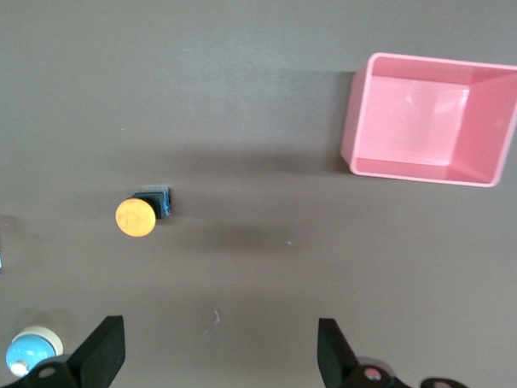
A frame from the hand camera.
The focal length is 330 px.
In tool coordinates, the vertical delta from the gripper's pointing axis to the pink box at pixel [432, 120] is 13.2 cm up.
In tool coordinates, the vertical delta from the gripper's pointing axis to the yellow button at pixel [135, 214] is 3.4 cm up.
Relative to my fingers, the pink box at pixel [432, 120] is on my right.
